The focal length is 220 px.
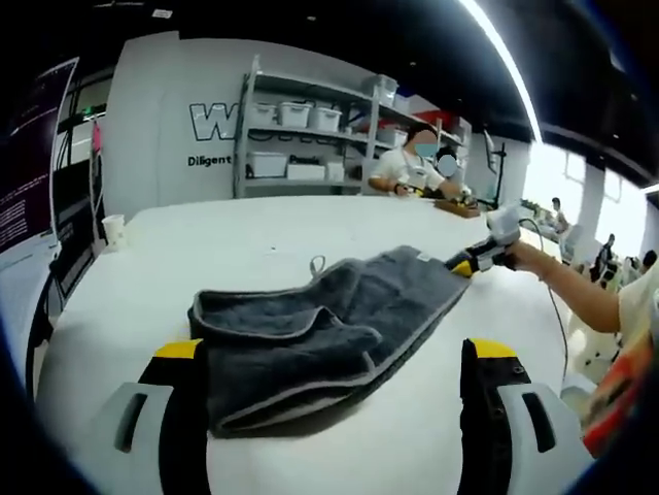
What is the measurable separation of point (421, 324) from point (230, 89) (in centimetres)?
283.0

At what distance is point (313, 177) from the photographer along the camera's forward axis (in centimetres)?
249.3

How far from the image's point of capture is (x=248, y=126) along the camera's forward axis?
164.6cm

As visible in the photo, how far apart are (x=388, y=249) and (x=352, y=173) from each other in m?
2.868

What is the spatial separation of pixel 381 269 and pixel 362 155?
313.0cm

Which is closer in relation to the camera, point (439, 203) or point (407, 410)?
point (407, 410)

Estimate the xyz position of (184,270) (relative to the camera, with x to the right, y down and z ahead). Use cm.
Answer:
(-28.3, 4.5, 34.5)

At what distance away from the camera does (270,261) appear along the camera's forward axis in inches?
16.68

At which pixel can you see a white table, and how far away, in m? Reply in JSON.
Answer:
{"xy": [227, 242], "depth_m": 0.484}

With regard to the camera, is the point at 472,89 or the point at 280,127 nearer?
the point at 280,127

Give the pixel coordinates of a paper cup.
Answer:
(113, 229)

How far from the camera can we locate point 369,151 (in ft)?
7.984

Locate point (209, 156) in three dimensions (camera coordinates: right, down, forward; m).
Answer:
(-1.420, -1.040, 2.056)

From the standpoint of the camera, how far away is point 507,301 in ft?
1.123

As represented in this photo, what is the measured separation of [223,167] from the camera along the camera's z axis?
2205 mm

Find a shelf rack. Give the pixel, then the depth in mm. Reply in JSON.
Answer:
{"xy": [309, 129], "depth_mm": 1968}

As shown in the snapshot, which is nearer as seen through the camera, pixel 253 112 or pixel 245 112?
pixel 245 112

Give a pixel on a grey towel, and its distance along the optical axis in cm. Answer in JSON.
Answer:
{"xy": [324, 335], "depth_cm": 18.8}

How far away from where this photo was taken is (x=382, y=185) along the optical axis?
1495 mm

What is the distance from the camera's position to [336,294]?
293 mm

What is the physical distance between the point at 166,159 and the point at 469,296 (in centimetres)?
273.5
